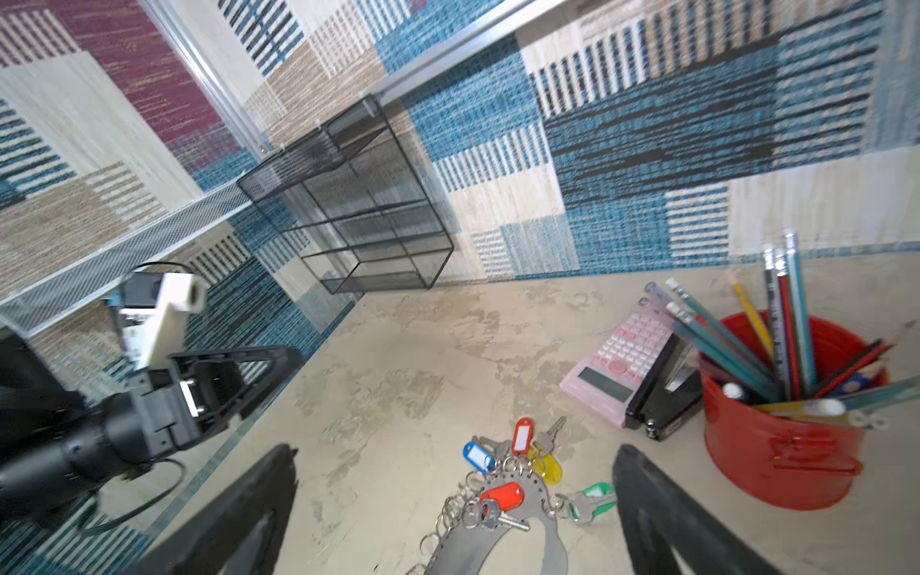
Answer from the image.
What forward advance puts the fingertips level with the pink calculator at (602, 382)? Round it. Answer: About 23 centimeters.
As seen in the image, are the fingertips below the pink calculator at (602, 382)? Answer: Yes.
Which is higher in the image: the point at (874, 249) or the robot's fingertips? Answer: The point at (874, 249) is higher in the image.
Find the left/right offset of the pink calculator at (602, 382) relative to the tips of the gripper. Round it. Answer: Approximately 18 centimeters right.
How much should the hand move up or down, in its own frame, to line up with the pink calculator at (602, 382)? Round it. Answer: Move 18 centimeters down.
